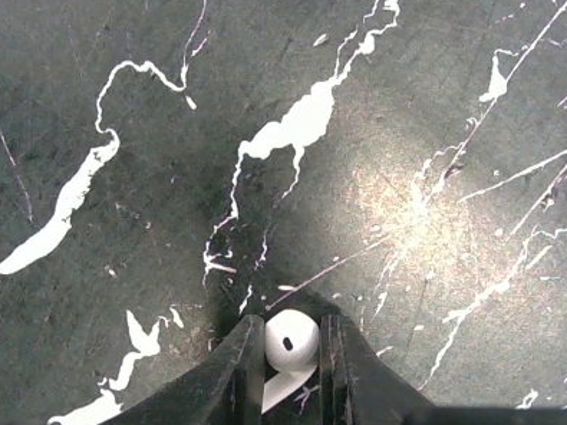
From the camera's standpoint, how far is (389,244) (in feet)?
0.492

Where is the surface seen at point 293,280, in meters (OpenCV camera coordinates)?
(0.003, 0.018, 0.151)

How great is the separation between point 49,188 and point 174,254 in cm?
3.6

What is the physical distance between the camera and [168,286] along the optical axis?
0.152 m

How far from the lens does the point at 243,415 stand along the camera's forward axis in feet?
0.292

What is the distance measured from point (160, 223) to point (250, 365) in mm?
58

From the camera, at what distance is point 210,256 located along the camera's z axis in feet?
0.496

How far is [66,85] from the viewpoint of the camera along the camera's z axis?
0.493 ft

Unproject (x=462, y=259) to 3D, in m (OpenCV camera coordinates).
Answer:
(0.049, 0.013, 0.150)

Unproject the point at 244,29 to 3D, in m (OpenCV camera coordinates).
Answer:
(-0.010, -0.046, 0.148)

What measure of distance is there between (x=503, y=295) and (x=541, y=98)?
0.053 meters

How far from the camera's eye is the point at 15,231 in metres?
0.152

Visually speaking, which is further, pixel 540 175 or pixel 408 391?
pixel 540 175

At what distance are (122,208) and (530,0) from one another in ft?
0.390

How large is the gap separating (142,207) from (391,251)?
0.218ft

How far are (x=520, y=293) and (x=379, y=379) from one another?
0.074m

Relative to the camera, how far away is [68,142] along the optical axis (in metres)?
0.151

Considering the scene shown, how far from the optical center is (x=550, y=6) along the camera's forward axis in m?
0.146

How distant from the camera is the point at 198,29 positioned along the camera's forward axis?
149 millimetres

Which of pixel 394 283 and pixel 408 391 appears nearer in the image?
pixel 408 391
